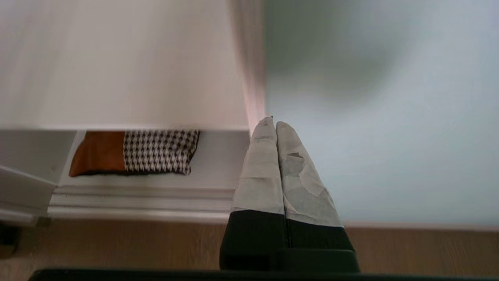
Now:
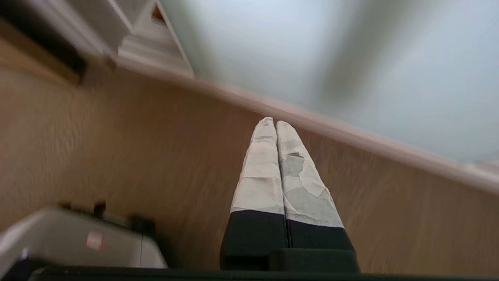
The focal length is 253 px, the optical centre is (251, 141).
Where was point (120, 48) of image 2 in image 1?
[49, 207]
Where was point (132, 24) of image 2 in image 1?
[56, 181]
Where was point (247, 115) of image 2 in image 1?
[187, 227]
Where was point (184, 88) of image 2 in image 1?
[122, 221]
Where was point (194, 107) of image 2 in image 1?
[135, 237]
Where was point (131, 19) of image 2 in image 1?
[53, 178]
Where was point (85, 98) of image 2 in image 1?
[23, 265]
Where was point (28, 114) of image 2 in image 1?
out of view
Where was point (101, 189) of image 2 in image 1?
out of view
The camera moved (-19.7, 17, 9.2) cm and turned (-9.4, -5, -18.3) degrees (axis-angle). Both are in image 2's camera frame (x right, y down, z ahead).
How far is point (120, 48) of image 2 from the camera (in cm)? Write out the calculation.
Same point in image 1: (49, 207)
Lens distortion: small
Corrected for the turn = (49, 207) rotated by (9.4, 5, 18.3) degrees = (81, 104)
Parallax in y = 104 − 48 = 56 px
Pixels from centre = 104 − 141 = -37 px
Depth = (focal length × move down − pixels from centre × move ahead) / parallax = (253 × 17 − (-37) × 9.2) / 56 = (4301 − (-340.4)) / 56 = 4641.4 / 56 = 82.9 cm
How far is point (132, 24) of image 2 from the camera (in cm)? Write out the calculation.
Same point in image 1: (56, 181)
Lens distortion: small
Corrected for the turn = (56, 181) rotated by (9.4, 5, 18.3) degrees = (91, 82)
Parallax in y = 82 − 24 = 58 px
Pixels from centre = 82 − 141 = -59 px
Depth = (focal length × move down − pixels from centre × move ahead) / parallax = (253 × 17 − (-59) × 9.2) / 58 = (4301 − (-542.8)) / 58 = 4843.8 / 58 = 83.5 cm
